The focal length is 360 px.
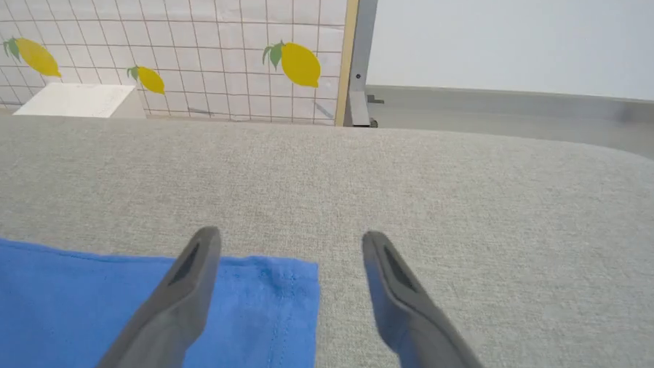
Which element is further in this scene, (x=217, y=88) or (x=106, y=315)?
(x=217, y=88)

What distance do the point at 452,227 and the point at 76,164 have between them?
0.845ft

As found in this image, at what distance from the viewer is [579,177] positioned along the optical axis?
11.06 inches

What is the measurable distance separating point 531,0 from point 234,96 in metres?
0.67

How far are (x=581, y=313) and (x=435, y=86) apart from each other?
864 mm

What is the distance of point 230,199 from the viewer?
22.3 centimetres

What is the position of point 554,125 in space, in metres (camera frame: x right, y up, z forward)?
(0.589, 0.149, 1.020)

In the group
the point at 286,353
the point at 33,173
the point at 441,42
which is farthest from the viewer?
the point at 441,42

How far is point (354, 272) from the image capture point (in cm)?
18.9

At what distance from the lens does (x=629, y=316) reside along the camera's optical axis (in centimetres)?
18.8

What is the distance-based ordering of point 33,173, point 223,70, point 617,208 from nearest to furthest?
point 33,173
point 617,208
point 223,70

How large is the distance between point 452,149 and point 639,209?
4.83 inches

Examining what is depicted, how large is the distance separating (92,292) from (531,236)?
24.3 centimetres

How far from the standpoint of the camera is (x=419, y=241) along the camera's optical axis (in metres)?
0.21

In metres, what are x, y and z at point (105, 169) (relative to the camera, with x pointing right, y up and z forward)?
(-0.155, 0.010, 0.236)

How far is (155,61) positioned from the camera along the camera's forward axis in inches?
29.30

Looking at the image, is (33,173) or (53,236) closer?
(53,236)

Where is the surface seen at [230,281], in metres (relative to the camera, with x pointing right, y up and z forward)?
(-0.048, -0.049, 0.173)

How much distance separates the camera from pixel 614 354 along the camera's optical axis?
170 mm

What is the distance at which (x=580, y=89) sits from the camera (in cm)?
98.1

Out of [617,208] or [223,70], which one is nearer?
[617,208]

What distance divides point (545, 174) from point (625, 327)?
4.80 inches

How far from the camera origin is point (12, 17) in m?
0.68
